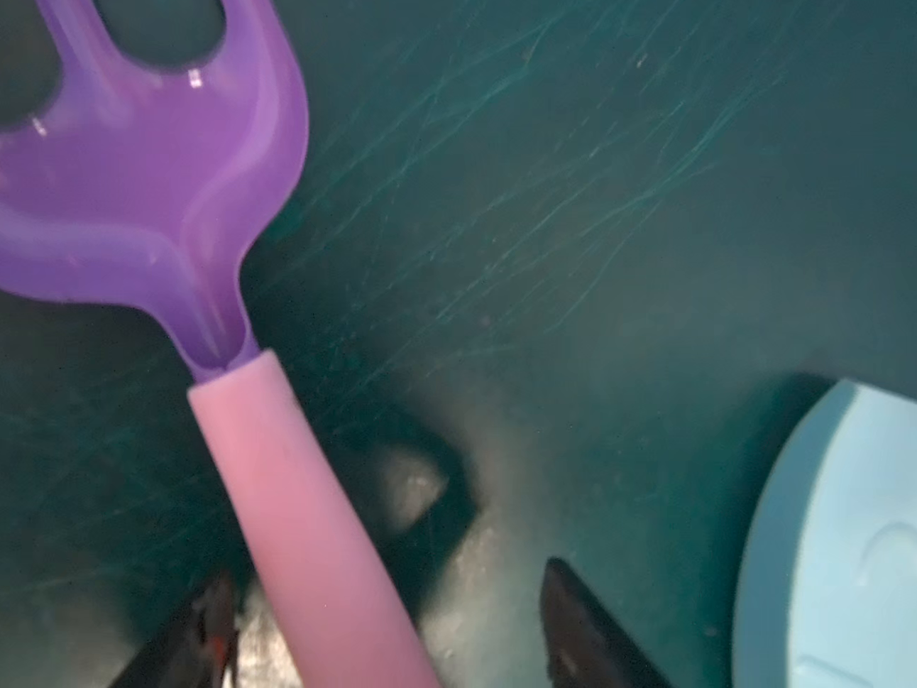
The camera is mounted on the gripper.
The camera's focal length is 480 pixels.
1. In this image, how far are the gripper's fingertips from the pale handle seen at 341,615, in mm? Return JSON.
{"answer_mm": 14}
